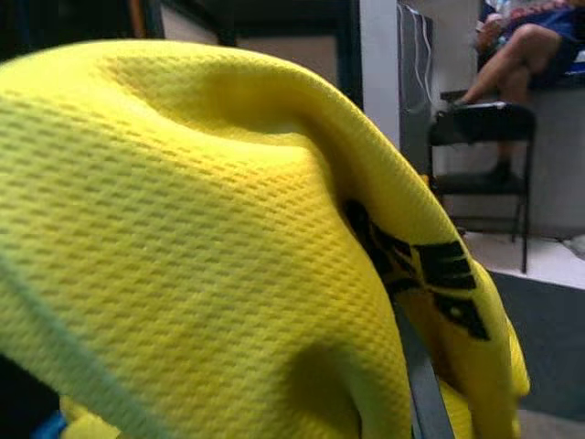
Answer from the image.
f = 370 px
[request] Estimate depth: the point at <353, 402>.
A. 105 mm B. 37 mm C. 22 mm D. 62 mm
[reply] D
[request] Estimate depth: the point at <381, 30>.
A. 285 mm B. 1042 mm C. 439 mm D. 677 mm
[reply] B
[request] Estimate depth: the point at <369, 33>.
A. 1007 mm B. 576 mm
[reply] A
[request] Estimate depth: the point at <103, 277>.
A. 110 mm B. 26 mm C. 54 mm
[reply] C
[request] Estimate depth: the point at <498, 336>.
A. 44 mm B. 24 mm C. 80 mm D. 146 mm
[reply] C
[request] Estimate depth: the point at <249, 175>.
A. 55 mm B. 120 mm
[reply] A
